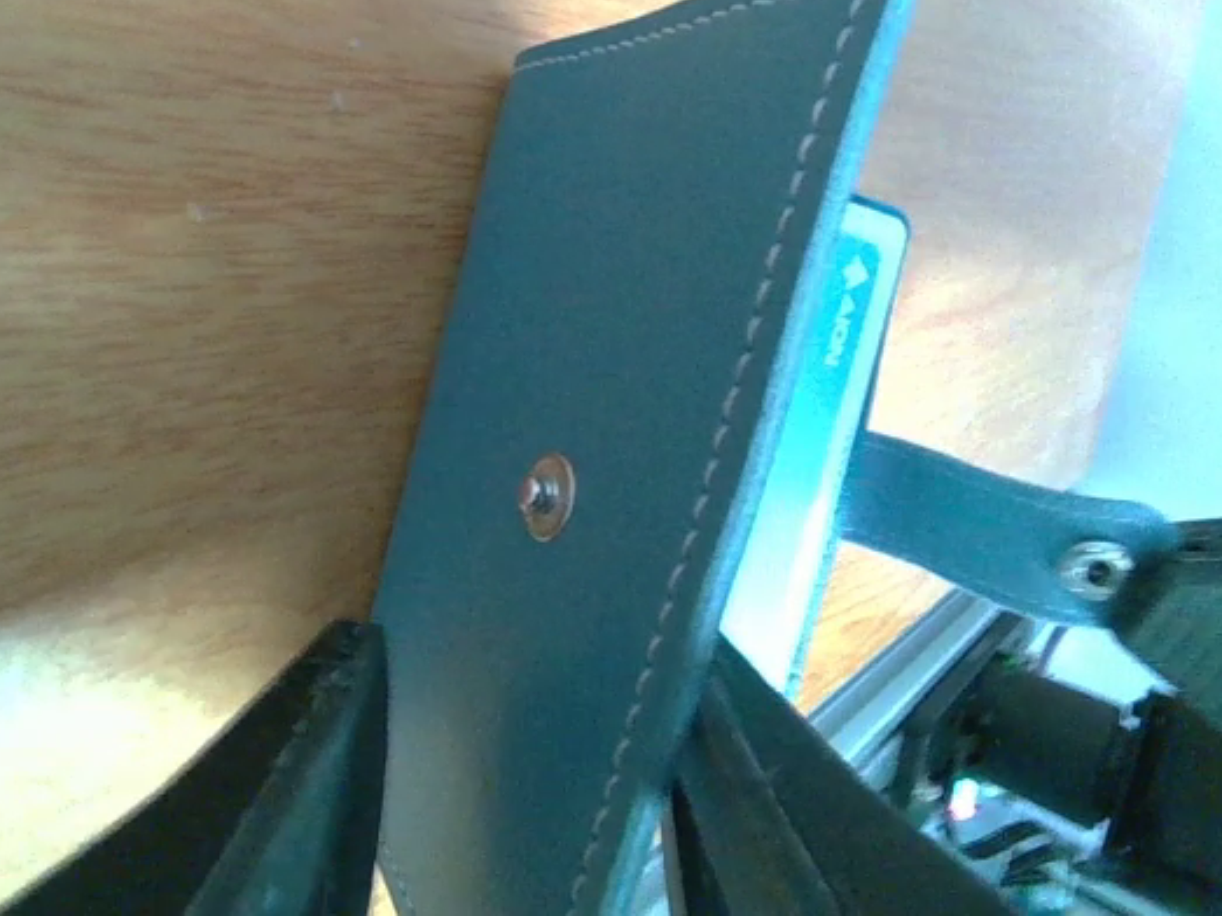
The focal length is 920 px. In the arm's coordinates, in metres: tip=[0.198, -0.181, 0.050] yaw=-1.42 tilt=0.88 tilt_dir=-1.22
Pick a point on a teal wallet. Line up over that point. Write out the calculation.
Teal wallet: pixel (676, 155)
Going straight down, the gripper lands at: (522, 672)
Gap right in the image ≈ 0.022 m
Gap up in the image ≈ 0.052 m
Image right, in the arm's axes = (cos(yaw), sin(yaw)) = (cos(-1.42), sin(-1.42)) = (0.150, -0.989)
Image up, in the arm's axes = (-sin(yaw), cos(yaw)) = (0.989, 0.150)
Move = gap right · image right + gap up · image up = 0.022 · (0.150, -0.989) + 0.052 · (0.989, 0.150) = (0.055, -0.014) m
New position = tip + move = (0.198, -0.181) + (0.055, -0.014) = (0.253, -0.195) m
Distance to move = √(0.055² + (-0.014)²) = 0.057 m
Lined up already (within 0.02 m)? 0.057 ≥ 0.02, so no
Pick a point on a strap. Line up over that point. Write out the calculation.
Strap: pixel (987, 531)
Going straight down, the gripper lands at: (522, 672)
Gap right in the image ≈ 0.079 m
Gap up in the image ≈ -0.006 m, ignoring height (the point only appears above the landing spot because of the viewpoint)
Image right, in the arm's axes = (cos(yaw), sin(yaw)) = (cos(-1.42), sin(-1.42)) = (0.150, -0.989)
Image up, in the arm's axes = (-sin(yaw), cos(yaw)) = (0.989, 0.150)
Move = gap right · image right + gap up · image up = 0.079 · (0.150, -0.989) + (-0.006) · (0.989, 0.150) = (0.006, -0.079) m
New position = tip + move = (0.198, -0.181) + (0.006, -0.079) = (0.204, -0.260) m
Distance to move = √(0.006² + (-0.079)²) = 0.079 m
Lined up already (within 0.02 m)? 0.079 ≥ 0.02, so no
